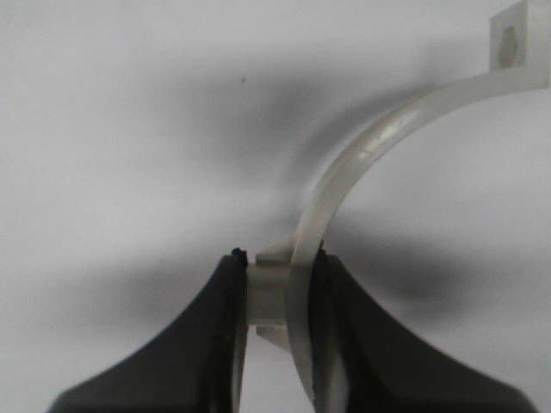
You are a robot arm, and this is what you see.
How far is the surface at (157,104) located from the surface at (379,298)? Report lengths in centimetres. 11.1
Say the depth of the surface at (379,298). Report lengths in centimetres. 16.6
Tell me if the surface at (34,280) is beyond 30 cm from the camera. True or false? false
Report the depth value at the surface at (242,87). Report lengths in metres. 0.152
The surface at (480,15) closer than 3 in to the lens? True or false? false
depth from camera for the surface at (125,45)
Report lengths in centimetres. 14.6
